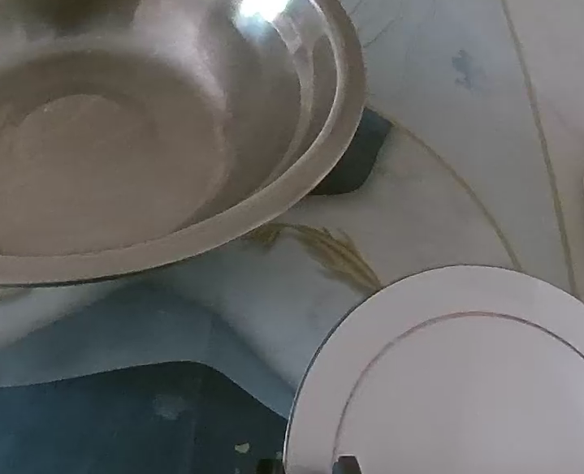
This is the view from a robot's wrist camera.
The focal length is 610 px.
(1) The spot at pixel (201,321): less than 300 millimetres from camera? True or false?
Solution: true
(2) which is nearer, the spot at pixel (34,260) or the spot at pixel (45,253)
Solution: the spot at pixel (34,260)
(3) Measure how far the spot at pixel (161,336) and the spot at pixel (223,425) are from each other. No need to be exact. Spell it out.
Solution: thirty-five millimetres
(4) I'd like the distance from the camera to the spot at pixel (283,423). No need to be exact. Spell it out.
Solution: one hundred eighty millimetres
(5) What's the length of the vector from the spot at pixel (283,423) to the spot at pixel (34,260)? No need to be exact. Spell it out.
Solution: ninety-one millimetres
